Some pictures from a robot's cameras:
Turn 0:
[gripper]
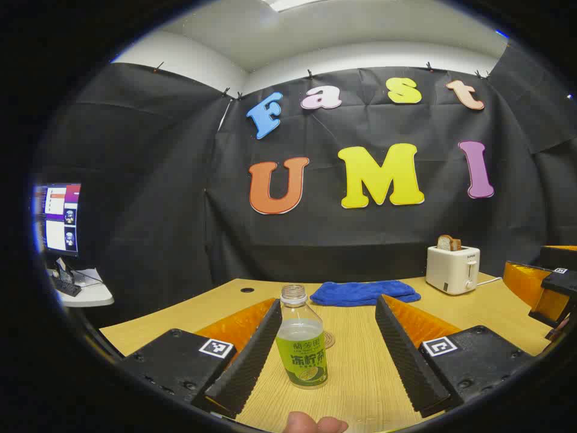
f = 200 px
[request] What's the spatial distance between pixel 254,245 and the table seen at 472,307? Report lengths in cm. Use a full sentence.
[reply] In the real scene, pixel 254,245 and the table seen at 472,307 are separated by 82.6 centimetres, point to point.
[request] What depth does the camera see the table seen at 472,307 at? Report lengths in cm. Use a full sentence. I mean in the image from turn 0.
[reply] As far as I can tell, the table seen at 472,307 is 25.2 centimetres from the camera.
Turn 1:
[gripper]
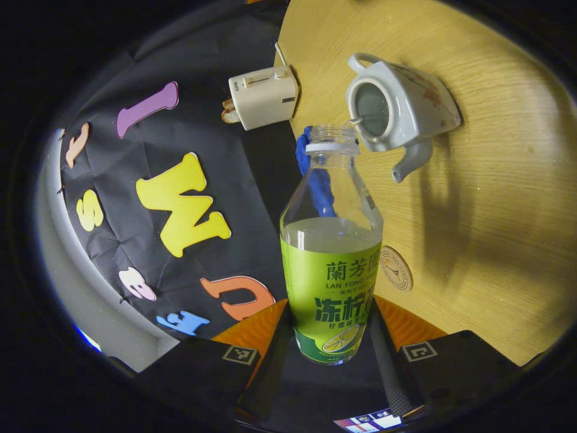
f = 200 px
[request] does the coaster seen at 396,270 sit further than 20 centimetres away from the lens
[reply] yep
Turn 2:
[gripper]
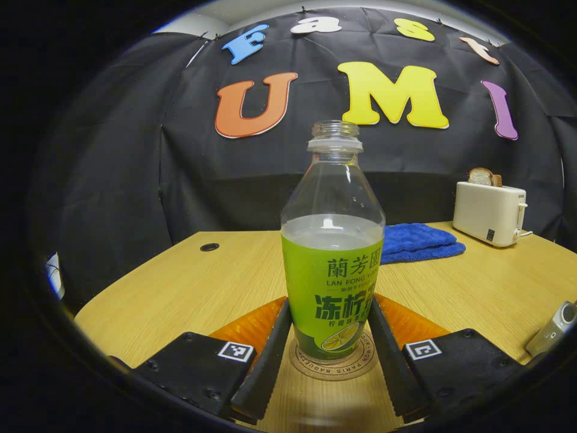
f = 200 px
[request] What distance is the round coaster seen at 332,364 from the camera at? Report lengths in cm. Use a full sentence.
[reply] The camera sees the round coaster seen at 332,364 at a depth of 11.4 centimetres.
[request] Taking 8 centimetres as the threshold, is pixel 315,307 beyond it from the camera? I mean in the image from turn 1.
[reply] yep
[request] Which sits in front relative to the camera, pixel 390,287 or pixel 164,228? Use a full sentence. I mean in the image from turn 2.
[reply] Comparing pixel 390,287 with pixel 164,228, the nearer to the camera is pixel 390,287.
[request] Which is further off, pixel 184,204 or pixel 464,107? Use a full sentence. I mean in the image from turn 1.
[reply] Comparing how far pixel 184,204 and pixel 464,107 are from the camera, the farther is pixel 184,204.
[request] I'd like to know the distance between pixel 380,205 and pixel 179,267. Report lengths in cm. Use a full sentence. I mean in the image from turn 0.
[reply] Measured point to point, pixel 380,205 and pixel 179,267 are 92.2 centimetres apart.
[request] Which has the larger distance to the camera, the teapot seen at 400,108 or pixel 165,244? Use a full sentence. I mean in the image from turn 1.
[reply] Comparing pixel 165,244 and the teapot seen at 400,108, the more distant object is pixel 165,244.
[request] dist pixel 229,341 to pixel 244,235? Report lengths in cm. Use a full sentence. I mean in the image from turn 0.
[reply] A straight line from pixel 229,341 to pixel 244,235 would be 77.9 centimetres long.
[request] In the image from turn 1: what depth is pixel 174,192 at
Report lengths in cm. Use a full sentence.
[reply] Measured from the camera, pixel 174,192 is 58.4 centimetres away.
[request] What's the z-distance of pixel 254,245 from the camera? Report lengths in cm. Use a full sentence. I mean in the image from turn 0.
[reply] Pixel 254,245 lies at roughly 82.5 centimetres from the camera.
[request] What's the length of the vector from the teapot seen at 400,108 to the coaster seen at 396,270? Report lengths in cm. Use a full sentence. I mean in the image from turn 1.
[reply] In the real scene, the teapot seen at 400,108 and the coaster seen at 396,270 are separated by 29.1 centimetres, point to point.
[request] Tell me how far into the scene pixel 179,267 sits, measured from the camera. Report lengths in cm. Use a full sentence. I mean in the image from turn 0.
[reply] The camera's distance to pixel 179,267 comes out to 76.6 centimetres.
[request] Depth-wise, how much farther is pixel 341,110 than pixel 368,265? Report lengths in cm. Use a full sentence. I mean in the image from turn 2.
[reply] With pixel 368,265 set to zero depth, pixel 341,110 sits at 36.6 centimetres.
